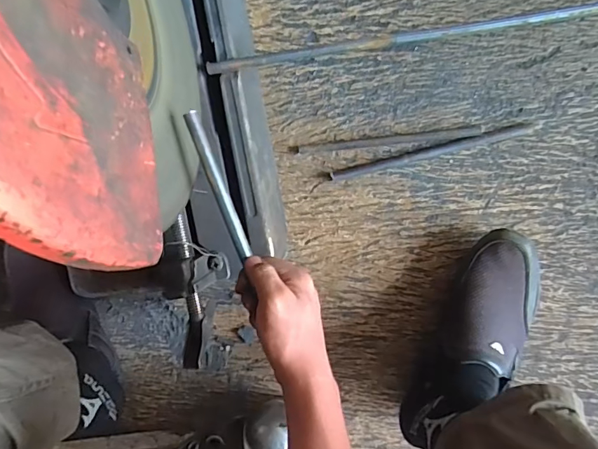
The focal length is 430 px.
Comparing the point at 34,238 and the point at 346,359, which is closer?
the point at 34,238

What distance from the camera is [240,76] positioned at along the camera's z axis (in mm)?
495

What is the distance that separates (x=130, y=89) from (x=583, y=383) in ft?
1.96

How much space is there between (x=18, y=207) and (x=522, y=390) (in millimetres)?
404

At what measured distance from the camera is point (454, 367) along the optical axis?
458 millimetres

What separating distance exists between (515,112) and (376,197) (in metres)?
0.20

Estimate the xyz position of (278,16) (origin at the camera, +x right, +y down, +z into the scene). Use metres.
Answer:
(-0.024, -0.257, 0.541)

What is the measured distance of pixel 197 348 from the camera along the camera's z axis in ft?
1.49

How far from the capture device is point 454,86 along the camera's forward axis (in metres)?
0.52

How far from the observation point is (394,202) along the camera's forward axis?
1.782 ft

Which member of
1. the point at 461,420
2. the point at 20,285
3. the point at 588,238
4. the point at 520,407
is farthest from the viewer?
the point at 20,285

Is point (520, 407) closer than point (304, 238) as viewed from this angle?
Yes

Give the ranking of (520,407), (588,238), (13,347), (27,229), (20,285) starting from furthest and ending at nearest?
(20,285)
(588,238)
(13,347)
(520,407)
(27,229)

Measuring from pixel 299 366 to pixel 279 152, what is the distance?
30.4 centimetres

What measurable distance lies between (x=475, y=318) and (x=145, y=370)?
17.40 inches

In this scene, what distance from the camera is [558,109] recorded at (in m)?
0.50

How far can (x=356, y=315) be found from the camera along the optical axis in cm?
56.7

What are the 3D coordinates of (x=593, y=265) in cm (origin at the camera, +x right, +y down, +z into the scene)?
(36.1, 5.0, 51.0)

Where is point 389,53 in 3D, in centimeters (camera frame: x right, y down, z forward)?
(11.2, -20.9, 52.4)

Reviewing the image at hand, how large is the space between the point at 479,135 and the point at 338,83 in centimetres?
18.4

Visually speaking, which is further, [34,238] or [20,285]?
[20,285]

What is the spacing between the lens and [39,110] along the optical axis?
0.20m

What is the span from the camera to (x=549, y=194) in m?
0.51
